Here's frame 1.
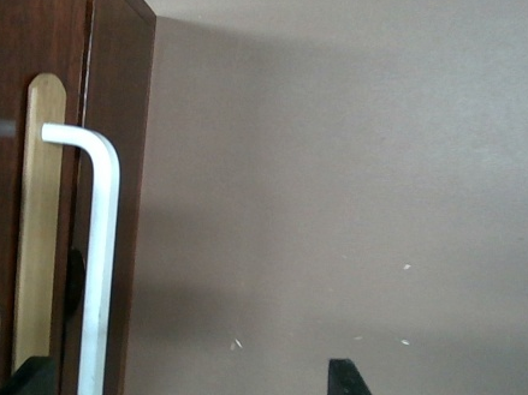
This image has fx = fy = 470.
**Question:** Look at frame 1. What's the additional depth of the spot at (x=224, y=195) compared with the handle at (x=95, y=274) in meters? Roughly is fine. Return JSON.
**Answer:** {"result_m": 0.16}

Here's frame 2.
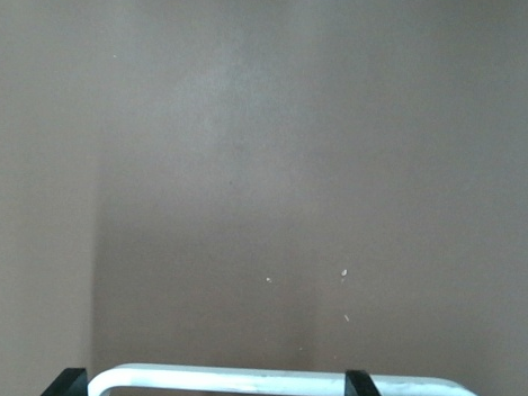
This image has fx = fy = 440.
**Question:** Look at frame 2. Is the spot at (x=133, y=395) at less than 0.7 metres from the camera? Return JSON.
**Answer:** {"result": true}

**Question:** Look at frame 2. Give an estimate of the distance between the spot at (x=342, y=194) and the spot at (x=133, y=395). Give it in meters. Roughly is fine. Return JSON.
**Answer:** {"result_m": 0.22}

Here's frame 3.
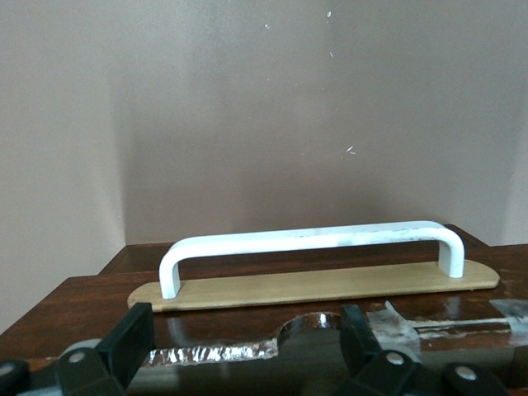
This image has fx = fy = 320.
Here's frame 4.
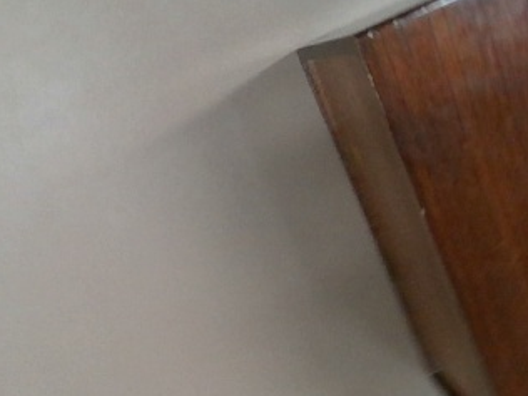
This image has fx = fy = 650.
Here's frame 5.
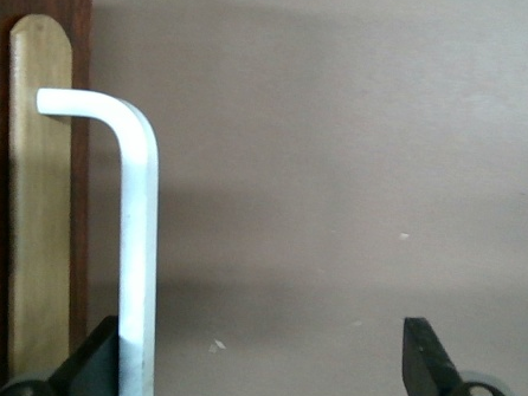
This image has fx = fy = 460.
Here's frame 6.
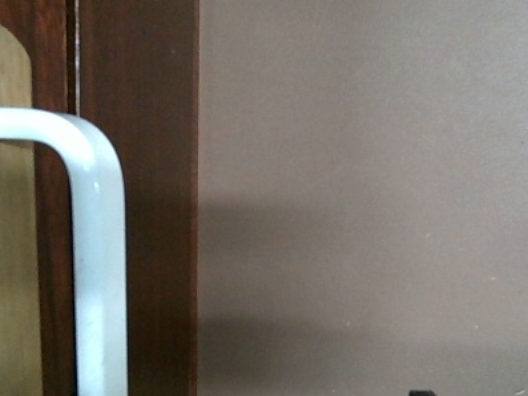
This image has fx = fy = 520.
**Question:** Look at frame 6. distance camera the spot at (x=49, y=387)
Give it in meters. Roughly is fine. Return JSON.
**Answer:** {"result_m": 0.15}

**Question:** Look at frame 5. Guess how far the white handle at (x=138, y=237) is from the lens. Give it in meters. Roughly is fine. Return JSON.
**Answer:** {"result_m": 0.13}

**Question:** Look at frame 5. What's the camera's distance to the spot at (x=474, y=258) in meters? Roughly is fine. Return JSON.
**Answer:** {"result_m": 0.28}

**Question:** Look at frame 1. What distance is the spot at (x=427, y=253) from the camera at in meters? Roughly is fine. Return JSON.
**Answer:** {"result_m": 0.34}

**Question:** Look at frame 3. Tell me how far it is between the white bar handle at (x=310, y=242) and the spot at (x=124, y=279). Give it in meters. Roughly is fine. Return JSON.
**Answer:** {"result_m": 0.13}

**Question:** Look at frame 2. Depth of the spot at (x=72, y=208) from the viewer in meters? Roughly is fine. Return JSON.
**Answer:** {"result_m": 0.34}

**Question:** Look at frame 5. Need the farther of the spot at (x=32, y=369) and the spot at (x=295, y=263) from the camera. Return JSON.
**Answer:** {"result": "spot at (x=295, y=263)"}

